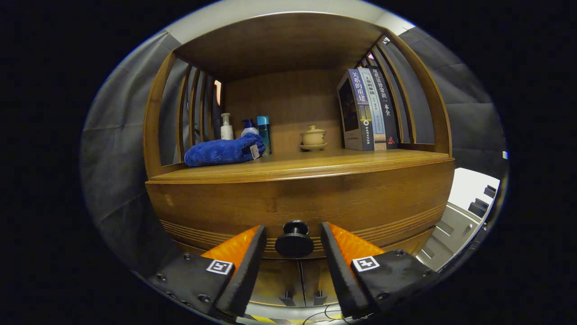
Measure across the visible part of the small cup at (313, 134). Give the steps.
True size: about 7.5 cm
Endpoints: (300, 134), (325, 134)
Apparent size = 325 - 300 = 25 px
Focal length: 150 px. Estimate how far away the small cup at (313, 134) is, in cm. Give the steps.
Distance from the camera = focal length * true size / apparent size = 150 * 7.5 / 25 = 45.0 cm
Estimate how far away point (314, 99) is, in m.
0.502
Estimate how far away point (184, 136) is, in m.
0.301
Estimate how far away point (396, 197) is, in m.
0.152
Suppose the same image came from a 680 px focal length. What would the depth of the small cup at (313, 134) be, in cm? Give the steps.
Distance from the camera = focal length * true size / apparent size = 680 * 7.5 / 25 = 204.0 cm
